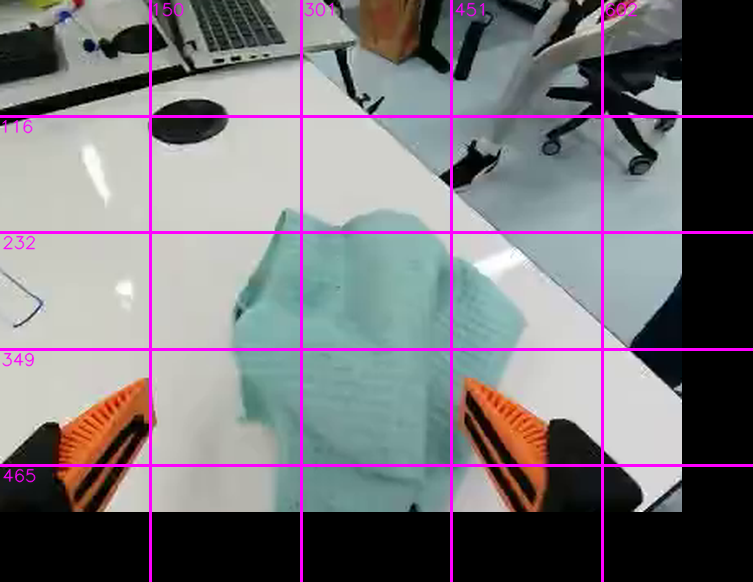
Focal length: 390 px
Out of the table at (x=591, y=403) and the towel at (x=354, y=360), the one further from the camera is the table.
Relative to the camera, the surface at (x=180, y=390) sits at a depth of 0.247 m.
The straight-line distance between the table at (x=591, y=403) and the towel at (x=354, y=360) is 0.170 m.
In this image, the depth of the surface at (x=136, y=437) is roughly 0.152 m.
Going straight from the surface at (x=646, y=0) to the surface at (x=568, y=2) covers 0.208 m.
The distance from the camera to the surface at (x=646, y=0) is 1.247 m.
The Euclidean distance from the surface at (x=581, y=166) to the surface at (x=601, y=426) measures 1.817 m.
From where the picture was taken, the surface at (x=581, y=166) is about 1.796 m away.
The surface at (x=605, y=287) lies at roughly 1.372 m from the camera.
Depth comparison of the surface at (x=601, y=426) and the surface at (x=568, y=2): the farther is the surface at (x=568, y=2).
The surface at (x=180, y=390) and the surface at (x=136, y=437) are 0.098 m apart.
